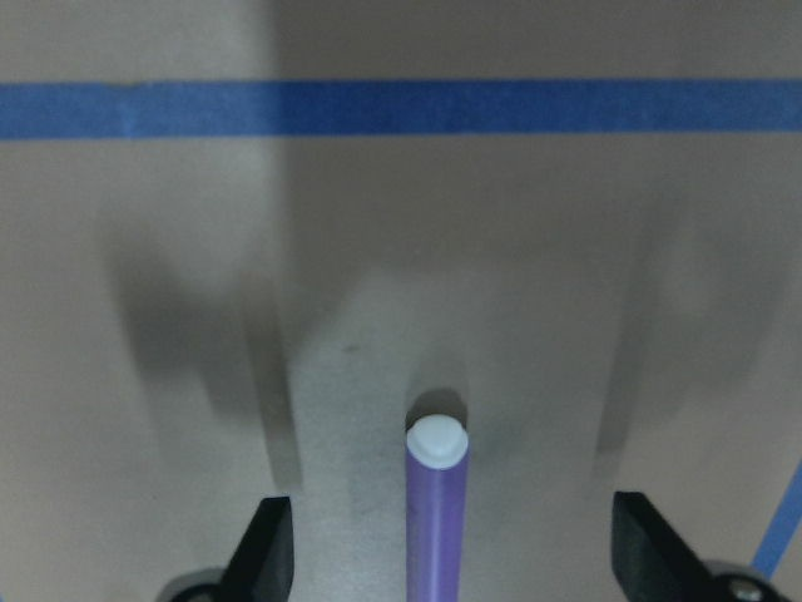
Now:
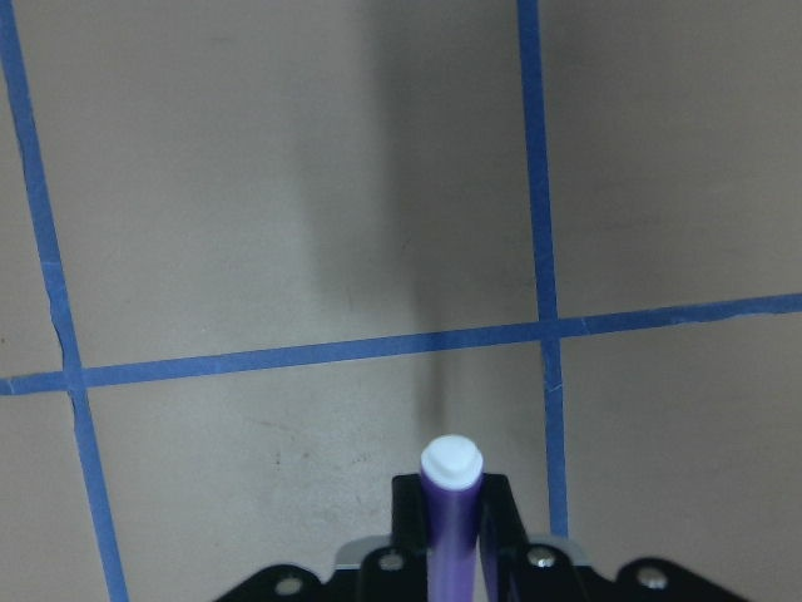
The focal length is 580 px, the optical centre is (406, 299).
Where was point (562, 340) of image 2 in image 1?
out of view
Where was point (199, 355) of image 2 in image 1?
[70, 76]
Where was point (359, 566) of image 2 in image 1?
on the gripper
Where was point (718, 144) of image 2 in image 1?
out of view
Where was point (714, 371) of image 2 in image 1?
out of view
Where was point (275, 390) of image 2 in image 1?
[281, 194]
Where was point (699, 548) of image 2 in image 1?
out of view
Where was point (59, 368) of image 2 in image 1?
out of view
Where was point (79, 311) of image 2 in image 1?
out of view
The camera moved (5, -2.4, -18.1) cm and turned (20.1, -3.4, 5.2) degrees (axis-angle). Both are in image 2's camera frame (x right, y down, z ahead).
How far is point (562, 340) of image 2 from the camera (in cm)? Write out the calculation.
Match in image 1: out of view, so can't triangulate
Depth ~ 30.1 cm
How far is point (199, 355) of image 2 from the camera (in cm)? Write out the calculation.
Match in image 1: (70, 76)
Lens distortion: small
With the camera's turn undone = (70, 76) rotated by (-20.1, 3.4, -5.2) degrees = (124, 319)
Shift in x = 124 - 199 = -75 px
Pixels from centre = 124 - 406 = -282 px
Depth = (focal length * move right - pixels from centre * move ahead) / shift = (580 * 5 - (-282) * (-18.1)) / (-75) = (2900 - 5104.2) / (-75) = -2204.2 / (-75) = 29.4 cm
